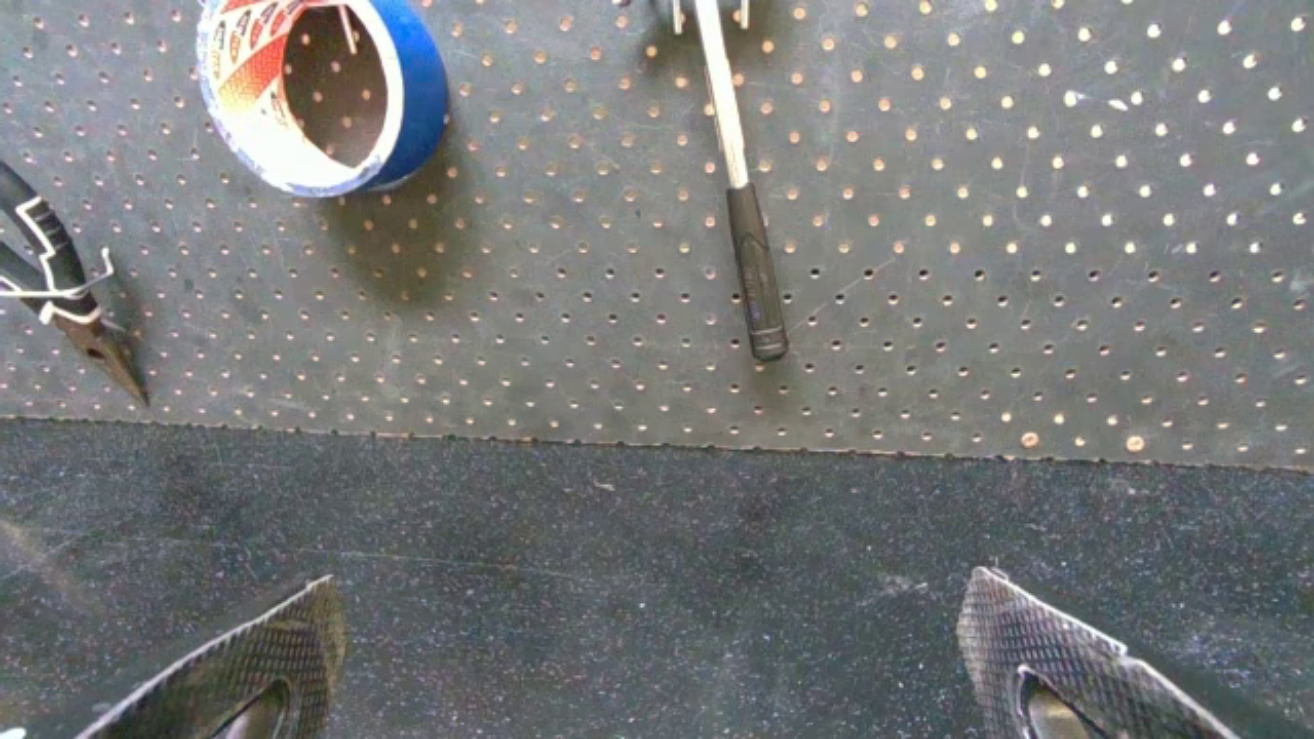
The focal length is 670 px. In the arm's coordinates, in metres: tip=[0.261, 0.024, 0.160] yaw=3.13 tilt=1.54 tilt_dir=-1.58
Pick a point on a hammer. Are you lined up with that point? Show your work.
Hammer: at (733, 196)
Spot straight below the gripper: below the image
Offset right in the image ≈ 0.031 m
Offset up in the image ≈ 0.240 m
Image right, in the arm's axes = (cos(yaw), sin(yaw)) = (cos(3.13), sin(3.13)) = (-1.000, 0.012)
Image up, in the arm's axes = (-sin(yaw), cos(yaw)) = (-0.012, -1.000)
Move = offset right × image right + offset up × image up = 0.031 × (-1.000, 0.012) + 0.240 × (-0.012, -1.000) = (-0.034, -0.240) m
Target = tip + move = (0.261, 0.024) + (-0.034, -0.240) = (0.227, -0.216) m
Length of the move = √((-0.034)² + (-0.240)²) = 0.242 m
Lined up (within 0.02 m)? 0.242 ≥ 0.02, so no
